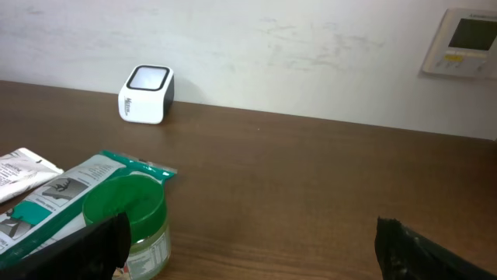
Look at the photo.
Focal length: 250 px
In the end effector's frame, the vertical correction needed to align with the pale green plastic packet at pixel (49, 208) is 0.117 m down.
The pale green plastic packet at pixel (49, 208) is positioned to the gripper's left.
